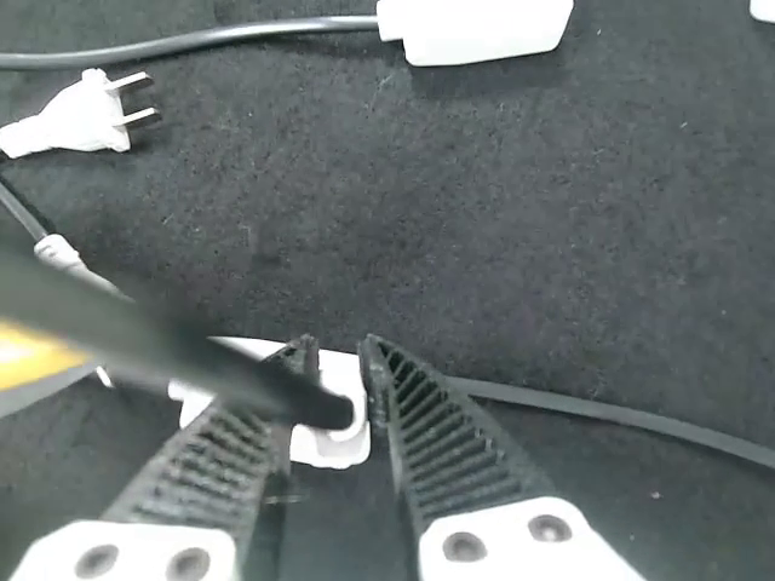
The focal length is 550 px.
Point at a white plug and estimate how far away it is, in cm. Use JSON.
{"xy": [85, 120], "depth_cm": 17.0}
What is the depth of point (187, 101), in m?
0.179
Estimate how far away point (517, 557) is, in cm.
7.3
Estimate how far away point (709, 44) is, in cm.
17.1
